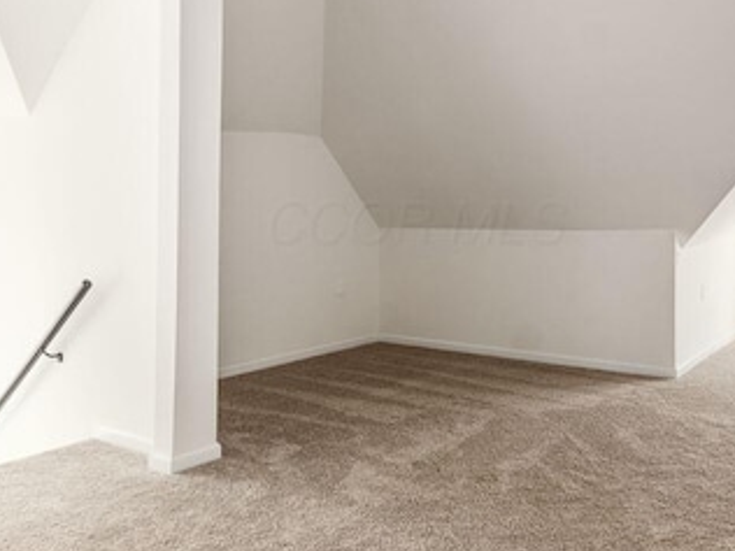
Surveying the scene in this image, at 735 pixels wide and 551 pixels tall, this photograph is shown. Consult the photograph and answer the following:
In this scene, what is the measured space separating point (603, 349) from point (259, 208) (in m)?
2.64

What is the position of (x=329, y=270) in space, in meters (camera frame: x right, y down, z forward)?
(-0.29, -0.05, 5.94)

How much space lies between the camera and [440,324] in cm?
612

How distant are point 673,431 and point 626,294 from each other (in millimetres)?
1594

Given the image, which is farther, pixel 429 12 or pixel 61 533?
pixel 429 12

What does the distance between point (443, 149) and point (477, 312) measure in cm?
141

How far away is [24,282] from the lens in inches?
156

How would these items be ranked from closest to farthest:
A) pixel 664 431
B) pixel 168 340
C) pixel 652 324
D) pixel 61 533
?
pixel 61 533
pixel 168 340
pixel 664 431
pixel 652 324

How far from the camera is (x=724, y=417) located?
4.03 metres

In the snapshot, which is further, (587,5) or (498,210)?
(498,210)

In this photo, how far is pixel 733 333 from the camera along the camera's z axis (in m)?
6.82

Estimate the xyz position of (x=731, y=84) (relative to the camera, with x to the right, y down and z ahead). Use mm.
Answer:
(1971, -1033, 3850)

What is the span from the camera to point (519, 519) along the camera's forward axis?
2678 mm

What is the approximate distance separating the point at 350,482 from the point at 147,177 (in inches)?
58.7

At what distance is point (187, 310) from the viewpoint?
3.11 metres

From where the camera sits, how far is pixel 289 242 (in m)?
5.54

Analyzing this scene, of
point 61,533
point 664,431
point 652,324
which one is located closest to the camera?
point 61,533

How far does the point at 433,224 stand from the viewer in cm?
606

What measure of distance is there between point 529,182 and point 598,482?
262cm

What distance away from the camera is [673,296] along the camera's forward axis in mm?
4980

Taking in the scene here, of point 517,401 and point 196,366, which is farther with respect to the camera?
point 517,401

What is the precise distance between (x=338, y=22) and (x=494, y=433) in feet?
8.94

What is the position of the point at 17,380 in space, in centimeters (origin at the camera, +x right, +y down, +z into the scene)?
(-174, 51, 390)
